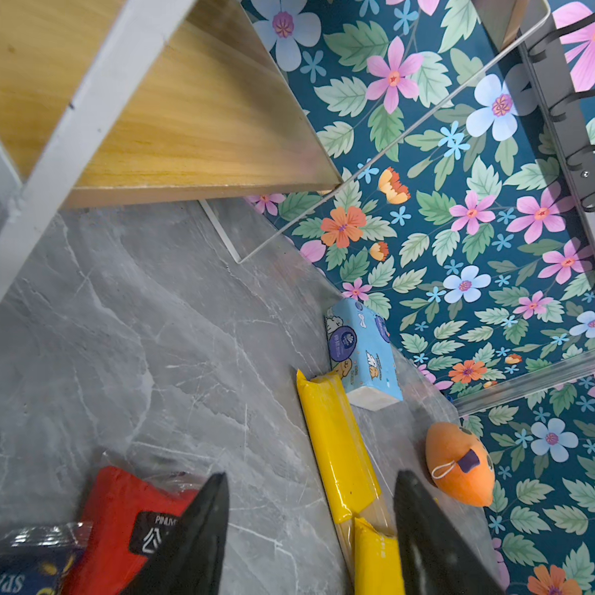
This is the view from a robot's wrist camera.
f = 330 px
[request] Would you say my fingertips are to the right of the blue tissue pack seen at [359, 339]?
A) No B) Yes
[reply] A
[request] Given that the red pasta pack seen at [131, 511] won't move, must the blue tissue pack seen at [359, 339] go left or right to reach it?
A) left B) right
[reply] A
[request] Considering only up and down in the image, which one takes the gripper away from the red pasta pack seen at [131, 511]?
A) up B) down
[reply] A
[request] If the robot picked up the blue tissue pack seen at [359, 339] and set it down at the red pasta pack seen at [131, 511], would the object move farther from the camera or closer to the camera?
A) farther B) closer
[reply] B
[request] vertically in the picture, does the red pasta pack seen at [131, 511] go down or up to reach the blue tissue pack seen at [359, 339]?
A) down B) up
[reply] B
